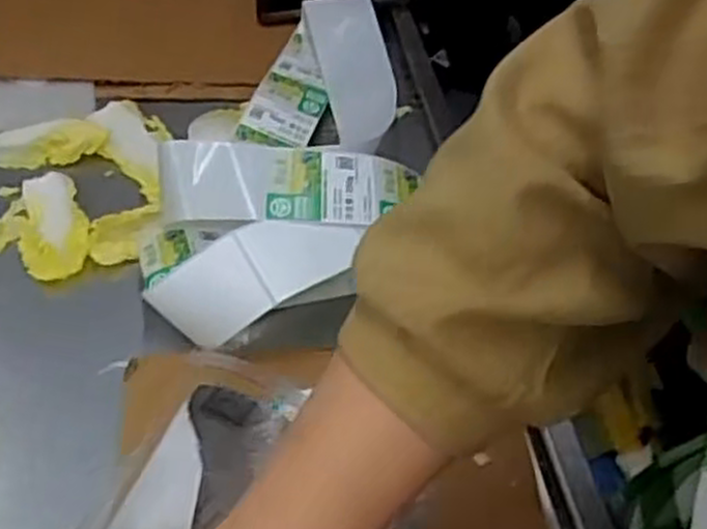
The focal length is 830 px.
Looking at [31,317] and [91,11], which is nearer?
[31,317]

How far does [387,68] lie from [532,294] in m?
0.457

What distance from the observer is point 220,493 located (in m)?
0.405

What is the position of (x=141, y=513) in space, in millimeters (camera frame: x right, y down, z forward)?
(-93, 107, 367)

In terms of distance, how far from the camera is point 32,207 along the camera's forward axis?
2.164 ft

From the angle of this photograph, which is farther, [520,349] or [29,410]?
[29,410]

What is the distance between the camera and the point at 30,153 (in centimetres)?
70.1

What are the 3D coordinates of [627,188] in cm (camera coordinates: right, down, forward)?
(8.9, -2.6, 27.8)

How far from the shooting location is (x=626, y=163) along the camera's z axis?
10.78 inches

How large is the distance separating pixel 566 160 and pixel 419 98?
46.1 cm

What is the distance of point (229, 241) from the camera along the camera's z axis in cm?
56.6

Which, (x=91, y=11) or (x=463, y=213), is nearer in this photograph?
(x=463, y=213)

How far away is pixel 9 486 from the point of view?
1.784 feet

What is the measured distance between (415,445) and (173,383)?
0.972ft

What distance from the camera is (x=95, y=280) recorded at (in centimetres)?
63.2

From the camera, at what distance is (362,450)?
31.5 centimetres

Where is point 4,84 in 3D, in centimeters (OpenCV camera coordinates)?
(-33.0, -17.0, 74.3)

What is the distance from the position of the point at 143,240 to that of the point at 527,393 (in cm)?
40.2

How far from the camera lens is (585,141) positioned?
0.995 feet

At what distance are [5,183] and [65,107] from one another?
10.8 cm

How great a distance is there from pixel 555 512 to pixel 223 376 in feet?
0.740

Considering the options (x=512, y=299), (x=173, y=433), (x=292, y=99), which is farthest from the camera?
(x=292, y=99)

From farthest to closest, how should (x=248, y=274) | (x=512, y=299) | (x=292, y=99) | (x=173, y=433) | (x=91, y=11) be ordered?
(x=91, y=11) → (x=292, y=99) → (x=248, y=274) → (x=173, y=433) → (x=512, y=299)
